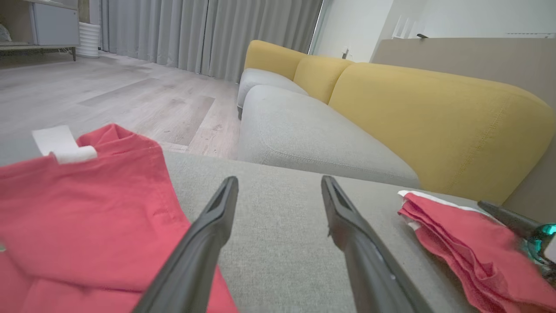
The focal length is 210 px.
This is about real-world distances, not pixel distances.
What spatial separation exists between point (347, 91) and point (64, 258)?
4.775 ft

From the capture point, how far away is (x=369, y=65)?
127.7 centimetres

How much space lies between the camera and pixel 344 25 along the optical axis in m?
2.217

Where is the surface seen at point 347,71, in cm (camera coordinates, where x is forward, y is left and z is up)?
(142.1, -46.7, 64.3)

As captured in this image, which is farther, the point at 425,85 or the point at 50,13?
the point at 50,13

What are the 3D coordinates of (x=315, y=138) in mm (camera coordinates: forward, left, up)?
(648, -113, 87)

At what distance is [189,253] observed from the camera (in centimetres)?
6.3

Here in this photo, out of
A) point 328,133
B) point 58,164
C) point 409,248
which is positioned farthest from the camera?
point 328,133

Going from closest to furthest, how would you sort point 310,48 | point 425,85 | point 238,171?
point 238,171 → point 425,85 → point 310,48

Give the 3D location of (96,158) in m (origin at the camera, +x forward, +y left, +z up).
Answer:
(0.165, 0.146, 0.007)

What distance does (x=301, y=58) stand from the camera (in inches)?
98.90

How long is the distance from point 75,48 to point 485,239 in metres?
3.348

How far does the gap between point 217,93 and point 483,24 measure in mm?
2230

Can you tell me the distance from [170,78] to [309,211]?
2726 mm

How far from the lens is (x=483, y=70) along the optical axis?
2.869 feet

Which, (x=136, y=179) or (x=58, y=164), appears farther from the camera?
(x=136, y=179)

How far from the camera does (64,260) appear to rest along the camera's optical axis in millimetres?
113

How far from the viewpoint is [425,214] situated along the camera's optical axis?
258mm

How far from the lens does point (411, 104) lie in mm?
835

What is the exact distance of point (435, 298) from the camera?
0.650 feet

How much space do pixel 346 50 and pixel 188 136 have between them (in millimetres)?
1766

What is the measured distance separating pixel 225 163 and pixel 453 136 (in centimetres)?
71.3

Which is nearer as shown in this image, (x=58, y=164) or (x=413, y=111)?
(x=58, y=164)
